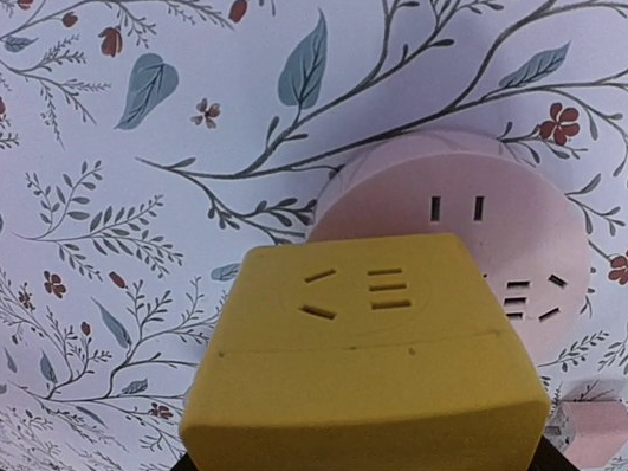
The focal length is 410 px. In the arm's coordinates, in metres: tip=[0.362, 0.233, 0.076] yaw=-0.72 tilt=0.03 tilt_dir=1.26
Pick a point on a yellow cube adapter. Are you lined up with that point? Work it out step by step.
Yellow cube adapter: at (367, 375)
Going straight down, the gripper lands at: (372, 281)
Gap right in the image ≈ 0.000 m
Gap up in the image ≈ 0.038 m (as if seen from straight overhead; perspective puts the point's pixel below the landing spot)
Image right, in the arm's axes = (cos(yaw), sin(yaw)) = (cos(-0.72), sin(-0.72)) = (0.752, -0.659)
Image up, in the arm's axes = (-sin(yaw), cos(yaw)) = (0.659, 0.752)
Move = gap right × image right + gap up × image up = 0.000 × (0.752, -0.659) + 0.038 × (0.659, 0.752) = (0.025, 0.029) m
Goal = tip + move = (0.362, 0.233) + (0.025, 0.029) = (0.387, 0.262) m
Length of the move = √(0.025² + 0.029²) = 0.038 m
Lined up (within 0.02 m)? 0.038 ≥ 0.02, so no
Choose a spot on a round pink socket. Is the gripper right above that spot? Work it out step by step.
Round pink socket: at (425, 182)
Going straight down, the gripper lands at: (372, 281)
Gap right in the image ≈ 0.015 m
Gap up in the image ≈ 0.051 m
Image right, in the arm's axes = (cos(yaw), sin(yaw)) = (cos(-0.72), sin(-0.72)) = (0.752, -0.659)
Image up, in the arm's axes = (-sin(yaw), cos(yaw)) = (0.659, 0.752)
Move = gap right × image right + gap up × image up = 0.015 × (0.752, -0.659) + 0.051 × (0.659, 0.752) = (0.045, 0.028) m
Goal = tip + move = (0.362, 0.233) + (0.045, 0.028) = (0.407, 0.261) m
Length of the move = √(0.045² + 0.028²) = 0.053 m
Lined up (within 0.02 m)? 0.053 ≥ 0.02, so no
